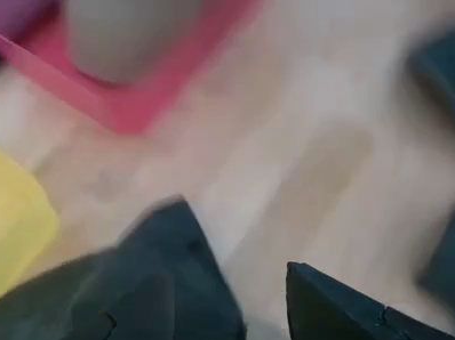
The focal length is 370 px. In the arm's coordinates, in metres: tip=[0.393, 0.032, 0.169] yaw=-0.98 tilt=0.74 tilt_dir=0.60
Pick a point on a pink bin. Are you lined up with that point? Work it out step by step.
Pink bin: at (21, 26)
Spot straight below the gripper: (211, 321)
Error right in the picture ≈ -0.185 m
Error up in the picture ≈ 0.286 m
Picture right, in the arm's axes = (cos(yaw), sin(yaw)) = (cos(-0.98), sin(-0.98)) = (0.557, -0.830)
Picture up, in the arm's axes = (-sin(yaw), cos(yaw)) = (0.830, 0.557)
Move = error right · picture right + error up · picture up = -0.185 · (0.557, -0.830) + 0.286 · (0.830, 0.557) = (0.134, 0.313) m
Target = tip + move = (0.393, 0.032) + (0.134, 0.313) = (0.527, 0.345) m
Length of the move = √(0.134² + 0.313²) = 0.340 m
Lined up (within 0.02 m)? 0.340 ≥ 0.02, so no
